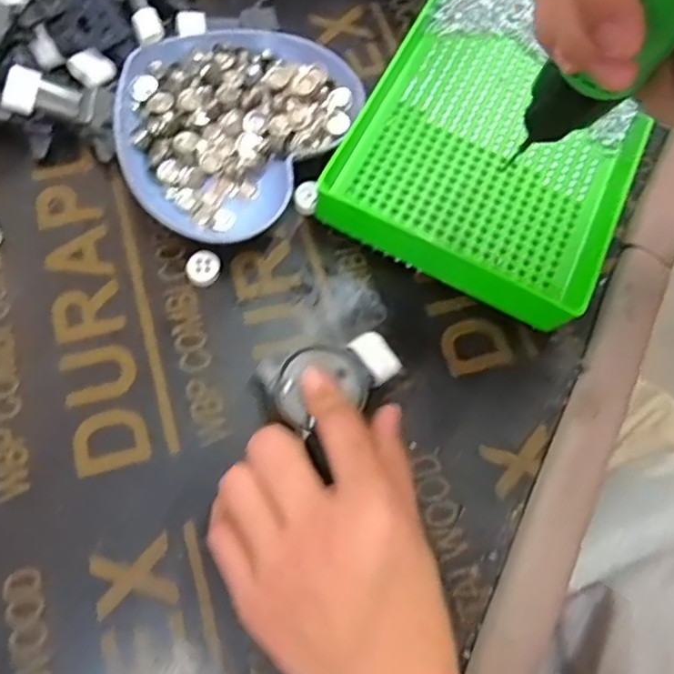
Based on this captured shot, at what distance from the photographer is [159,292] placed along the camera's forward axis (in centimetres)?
32.8

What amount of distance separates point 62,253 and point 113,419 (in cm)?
9.9

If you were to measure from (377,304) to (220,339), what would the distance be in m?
0.09

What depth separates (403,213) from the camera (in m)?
0.35

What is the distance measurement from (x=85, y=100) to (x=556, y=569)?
354 mm

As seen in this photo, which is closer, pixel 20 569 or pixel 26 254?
pixel 20 569

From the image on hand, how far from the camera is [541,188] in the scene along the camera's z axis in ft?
1.21

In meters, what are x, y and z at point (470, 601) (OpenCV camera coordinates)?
(0.060, 0.121, 0.305)

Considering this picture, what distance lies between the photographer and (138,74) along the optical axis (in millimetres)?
346

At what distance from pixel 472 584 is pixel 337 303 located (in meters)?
0.15

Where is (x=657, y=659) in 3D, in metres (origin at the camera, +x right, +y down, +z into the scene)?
(0.132, 0.133, 0.287)

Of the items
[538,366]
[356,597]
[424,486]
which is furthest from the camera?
[538,366]

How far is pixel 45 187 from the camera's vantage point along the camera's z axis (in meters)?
0.34

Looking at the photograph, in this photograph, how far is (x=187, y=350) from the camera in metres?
0.32

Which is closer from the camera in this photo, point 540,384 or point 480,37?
point 540,384

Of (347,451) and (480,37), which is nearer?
(347,451)

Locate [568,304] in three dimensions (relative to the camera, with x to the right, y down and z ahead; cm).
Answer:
(11.3, -1.7, 31.8)

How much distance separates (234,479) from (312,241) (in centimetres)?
15.3

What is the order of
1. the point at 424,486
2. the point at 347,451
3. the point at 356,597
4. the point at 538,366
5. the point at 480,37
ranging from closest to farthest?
the point at 356,597 → the point at 347,451 → the point at 424,486 → the point at 538,366 → the point at 480,37

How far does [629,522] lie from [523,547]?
0.497ft

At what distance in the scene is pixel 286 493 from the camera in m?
0.25

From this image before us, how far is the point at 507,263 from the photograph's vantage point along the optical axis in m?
0.35

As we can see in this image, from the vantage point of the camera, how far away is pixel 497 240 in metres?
0.35
